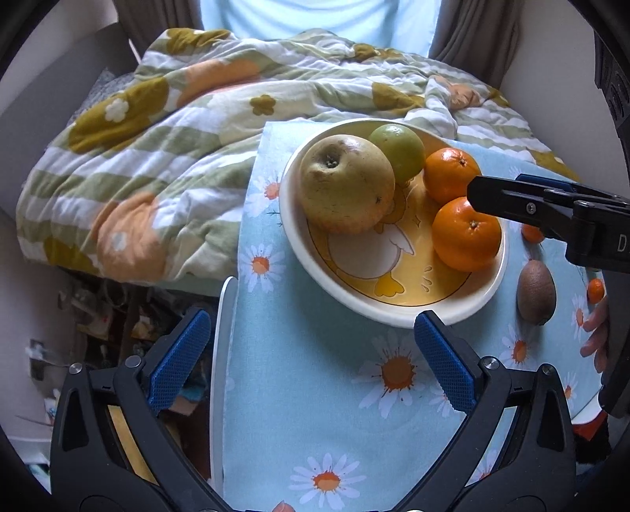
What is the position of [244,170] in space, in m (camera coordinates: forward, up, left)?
(0.401, 0.123, 0.121)

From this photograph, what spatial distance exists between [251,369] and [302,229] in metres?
0.105

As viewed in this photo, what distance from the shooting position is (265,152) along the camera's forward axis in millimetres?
241

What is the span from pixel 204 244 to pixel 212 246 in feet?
0.068

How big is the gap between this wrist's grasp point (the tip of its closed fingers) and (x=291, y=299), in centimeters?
4.5

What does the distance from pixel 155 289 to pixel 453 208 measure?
708mm

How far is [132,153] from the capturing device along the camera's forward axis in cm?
44.6

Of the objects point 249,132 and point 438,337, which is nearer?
point 438,337

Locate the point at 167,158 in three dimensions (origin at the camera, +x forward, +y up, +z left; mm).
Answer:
(471, 192, 341)

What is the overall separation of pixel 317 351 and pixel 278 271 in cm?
6.6

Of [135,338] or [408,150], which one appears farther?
[135,338]

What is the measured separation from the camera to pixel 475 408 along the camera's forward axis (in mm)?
44

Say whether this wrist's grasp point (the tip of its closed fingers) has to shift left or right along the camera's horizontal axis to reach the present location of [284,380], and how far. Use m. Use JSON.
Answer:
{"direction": "left", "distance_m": 0.020}

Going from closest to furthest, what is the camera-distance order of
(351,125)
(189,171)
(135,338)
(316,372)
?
(316,372) → (351,125) → (189,171) → (135,338)

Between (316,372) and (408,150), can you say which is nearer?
(316,372)

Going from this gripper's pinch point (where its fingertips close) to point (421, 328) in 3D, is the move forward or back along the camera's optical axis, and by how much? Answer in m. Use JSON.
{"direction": "back", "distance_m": 0.031}

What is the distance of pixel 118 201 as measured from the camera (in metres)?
0.425

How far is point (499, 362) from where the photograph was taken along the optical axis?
2.33 inches

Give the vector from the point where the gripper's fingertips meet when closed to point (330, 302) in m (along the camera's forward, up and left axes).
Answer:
(0.042, -0.010, -0.012)

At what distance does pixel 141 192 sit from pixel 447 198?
1.899 feet

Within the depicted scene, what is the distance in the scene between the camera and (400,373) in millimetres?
147

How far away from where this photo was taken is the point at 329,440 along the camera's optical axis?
0.125 metres

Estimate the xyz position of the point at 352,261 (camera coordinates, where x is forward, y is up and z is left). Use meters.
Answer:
(0.181, -0.015, -0.029)

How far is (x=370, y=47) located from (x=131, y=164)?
103.2 centimetres

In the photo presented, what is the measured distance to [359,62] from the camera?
78.4 cm

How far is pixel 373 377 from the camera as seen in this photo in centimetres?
14.7

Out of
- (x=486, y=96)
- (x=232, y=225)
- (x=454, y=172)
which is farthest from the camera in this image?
(x=486, y=96)
